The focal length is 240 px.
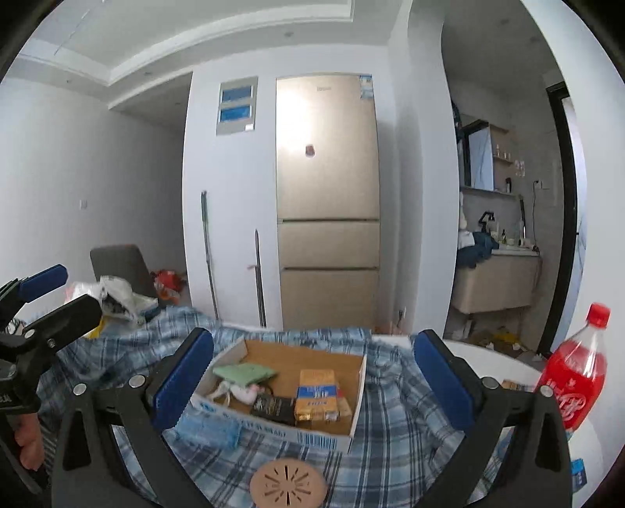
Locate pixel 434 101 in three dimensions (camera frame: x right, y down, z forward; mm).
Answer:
(724, -940, 1043)

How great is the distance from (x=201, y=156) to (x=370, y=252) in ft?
4.910

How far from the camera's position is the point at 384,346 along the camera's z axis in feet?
1.404

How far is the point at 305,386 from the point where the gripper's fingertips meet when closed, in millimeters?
228

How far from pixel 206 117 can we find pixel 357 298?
1.792 meters

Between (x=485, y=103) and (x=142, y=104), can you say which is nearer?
(x=485, y=103)

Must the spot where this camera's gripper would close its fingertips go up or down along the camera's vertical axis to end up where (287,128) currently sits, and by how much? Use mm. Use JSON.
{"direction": "up", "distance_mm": 713}

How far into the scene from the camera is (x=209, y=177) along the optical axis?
1683 millimetres

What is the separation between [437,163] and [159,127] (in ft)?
11.751

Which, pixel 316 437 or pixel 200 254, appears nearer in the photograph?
pixel 316 437

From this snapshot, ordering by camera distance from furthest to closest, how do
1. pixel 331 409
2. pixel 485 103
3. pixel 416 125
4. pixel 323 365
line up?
pixel 485 103
pixel 416 125
pixel 323 365
pixel 331 409

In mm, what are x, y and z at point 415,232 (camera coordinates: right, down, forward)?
(617, -171, 1339)

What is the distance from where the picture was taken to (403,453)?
8.31 inches

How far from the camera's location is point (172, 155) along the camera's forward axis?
3006 millimetres

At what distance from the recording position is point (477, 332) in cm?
170.6

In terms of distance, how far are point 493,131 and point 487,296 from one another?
1386mm

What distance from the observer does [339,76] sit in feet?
3.301

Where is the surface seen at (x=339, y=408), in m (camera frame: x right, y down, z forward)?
(0.038, 0.202, 0.282)

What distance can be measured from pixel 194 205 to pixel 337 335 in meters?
1.683

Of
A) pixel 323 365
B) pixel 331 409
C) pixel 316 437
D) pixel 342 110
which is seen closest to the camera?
pixel 316 437

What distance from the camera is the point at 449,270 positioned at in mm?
1250

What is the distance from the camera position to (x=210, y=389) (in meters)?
0.329

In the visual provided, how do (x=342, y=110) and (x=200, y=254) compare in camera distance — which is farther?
(x=200, y=254)

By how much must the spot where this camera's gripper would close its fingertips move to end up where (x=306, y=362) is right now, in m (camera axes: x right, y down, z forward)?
(-0.012, 0.150, 0.287)

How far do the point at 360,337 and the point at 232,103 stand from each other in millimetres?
1900

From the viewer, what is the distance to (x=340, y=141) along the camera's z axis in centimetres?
109.0

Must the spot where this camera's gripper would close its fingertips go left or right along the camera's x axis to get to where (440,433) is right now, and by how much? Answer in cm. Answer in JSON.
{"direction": "right", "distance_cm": 15.0}
